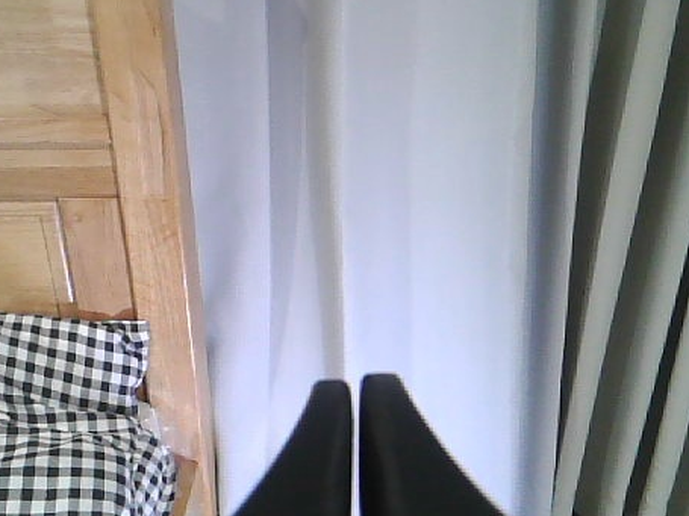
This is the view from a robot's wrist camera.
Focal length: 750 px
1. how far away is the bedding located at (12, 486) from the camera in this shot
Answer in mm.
Approximately 679 mm.
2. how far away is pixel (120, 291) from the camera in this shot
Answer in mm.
Approximately 839 mm.
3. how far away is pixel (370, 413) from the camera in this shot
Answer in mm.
Approximately 104 mm.
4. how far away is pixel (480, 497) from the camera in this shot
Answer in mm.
Approximately 83 mm.
